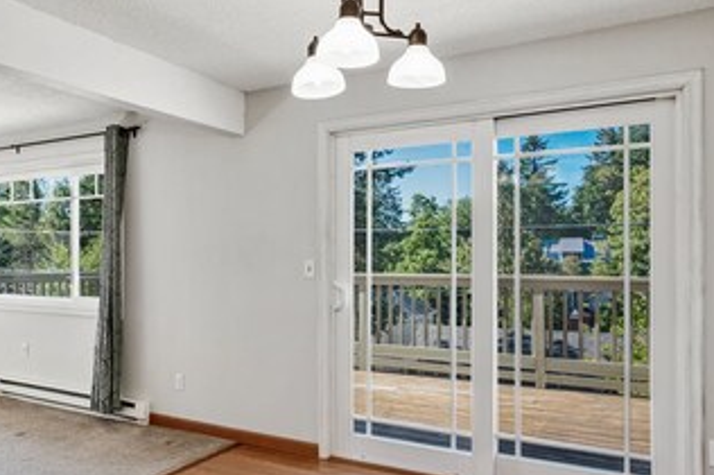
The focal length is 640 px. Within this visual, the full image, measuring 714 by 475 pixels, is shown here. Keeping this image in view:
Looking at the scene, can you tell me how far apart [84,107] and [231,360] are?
2.15 meters

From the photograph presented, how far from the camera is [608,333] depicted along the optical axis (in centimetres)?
342

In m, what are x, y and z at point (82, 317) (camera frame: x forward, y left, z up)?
(5.00, 2.31, -0.67)

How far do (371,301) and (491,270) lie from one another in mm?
743

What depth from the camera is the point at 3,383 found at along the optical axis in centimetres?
524

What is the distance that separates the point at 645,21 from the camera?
3.36 m

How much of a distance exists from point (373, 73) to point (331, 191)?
740 mm

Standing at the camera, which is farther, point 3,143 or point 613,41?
point 3,143

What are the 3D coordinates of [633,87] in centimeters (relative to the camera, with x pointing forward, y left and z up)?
(334, -129, 71)

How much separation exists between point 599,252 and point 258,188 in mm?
2069

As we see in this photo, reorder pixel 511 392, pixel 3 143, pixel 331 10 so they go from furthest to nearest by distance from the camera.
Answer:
pixel 3 143, pixel 511 392, pixel 331 10

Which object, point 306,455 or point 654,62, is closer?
point 654,62

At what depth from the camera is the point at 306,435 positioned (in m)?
3.99

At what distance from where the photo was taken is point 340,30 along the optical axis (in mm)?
1830

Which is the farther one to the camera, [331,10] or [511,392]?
[511,392]

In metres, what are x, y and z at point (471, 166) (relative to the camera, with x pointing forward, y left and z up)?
(3.71, -0.60, 0.38)

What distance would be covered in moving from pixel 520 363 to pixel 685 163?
4.05ft

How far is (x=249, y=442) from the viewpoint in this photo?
163 inches

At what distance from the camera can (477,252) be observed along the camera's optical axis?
3646 mm

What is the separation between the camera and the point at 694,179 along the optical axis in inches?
127

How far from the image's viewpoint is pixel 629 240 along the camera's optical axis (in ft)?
11.2

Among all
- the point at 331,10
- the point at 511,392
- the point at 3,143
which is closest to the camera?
the point at 331,10

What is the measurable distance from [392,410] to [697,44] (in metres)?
2.42
